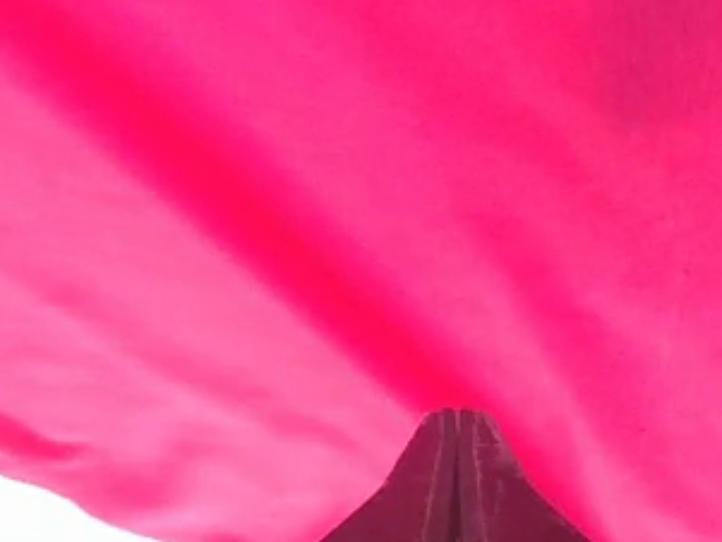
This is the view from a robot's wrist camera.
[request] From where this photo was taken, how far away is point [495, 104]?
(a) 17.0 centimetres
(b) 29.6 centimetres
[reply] (a)
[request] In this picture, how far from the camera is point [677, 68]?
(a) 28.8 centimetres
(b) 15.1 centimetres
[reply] (b)
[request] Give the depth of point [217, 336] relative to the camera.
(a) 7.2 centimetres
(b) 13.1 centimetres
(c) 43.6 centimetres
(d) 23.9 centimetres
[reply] (d)
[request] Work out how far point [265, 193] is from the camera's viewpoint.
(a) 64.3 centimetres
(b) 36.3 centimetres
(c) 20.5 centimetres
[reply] (c)
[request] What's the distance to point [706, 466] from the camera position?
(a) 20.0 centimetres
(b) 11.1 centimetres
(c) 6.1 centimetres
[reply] (a)
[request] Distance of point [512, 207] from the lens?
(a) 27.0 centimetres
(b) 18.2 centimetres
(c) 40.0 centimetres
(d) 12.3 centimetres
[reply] (b)
